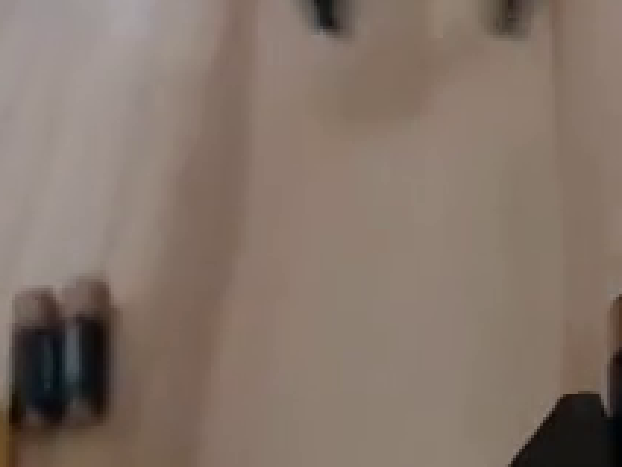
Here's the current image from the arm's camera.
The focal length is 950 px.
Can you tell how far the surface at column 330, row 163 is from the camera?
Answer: I'd say 347 millimeters.
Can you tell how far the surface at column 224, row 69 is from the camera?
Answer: I'd say 404 millimeters.
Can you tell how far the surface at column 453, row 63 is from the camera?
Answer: I'd say 357 millimeters.
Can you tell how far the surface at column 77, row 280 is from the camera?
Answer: I'd say 335 millimeters.
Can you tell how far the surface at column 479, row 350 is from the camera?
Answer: I'd say 273 millimeters.
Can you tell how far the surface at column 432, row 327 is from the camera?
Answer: I'd say 285 millimeters.
